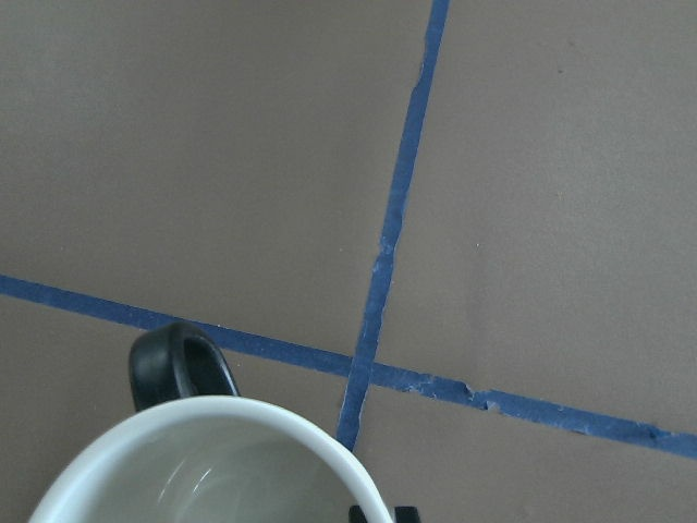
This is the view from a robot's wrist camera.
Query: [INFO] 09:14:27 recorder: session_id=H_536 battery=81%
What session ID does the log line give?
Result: H_536
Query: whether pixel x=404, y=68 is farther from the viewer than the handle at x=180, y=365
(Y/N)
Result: Y
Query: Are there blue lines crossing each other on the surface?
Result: Yes, there are.
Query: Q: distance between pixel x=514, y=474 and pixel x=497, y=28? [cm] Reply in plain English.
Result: Straight line: 24 centimeters.
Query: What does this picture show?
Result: It shows a white cup with a black handle, partly in view, on a brownish-grey surface with crossing blue lines.
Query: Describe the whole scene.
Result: A white cup or mug with a black handle sits at the lower left, cut off by the bottom edge of the photo. It is on a plain brownish-grey surface marked with two crossing blue lines that are chipped or torn in places. Small dark tips poke into view at the bottom edge, near the rim of the cup.
